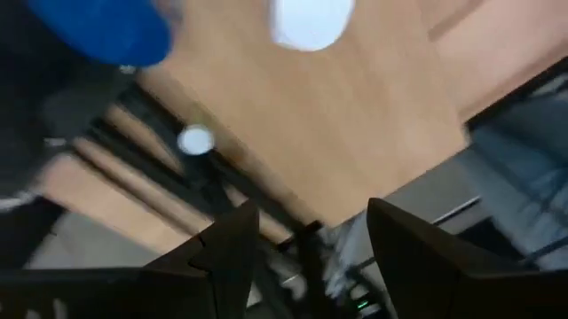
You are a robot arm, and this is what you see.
Q1. Tell me the depth offset from the point at (303, 90) to the point at (465, 53).
A1. 54 mm

Q2. From where the camera is, is the point at (505, 78) the more distant one compared to the point at (166, 47)? (yes/no)
A2. Yes

Q3. Looking at this photo, what's the depth of the point at (424, 141)?
A3. 321 mm

Q4. Looking at this photo, what's the depth of the point at (408, 139)?
A4. 316 mm

Q5. Estimate the camera's range to the point at (421, 66).
A5. 269 mm

Q6. How far is the point at (421, 66) from the point at (465, 53)?
A6. 95 mm

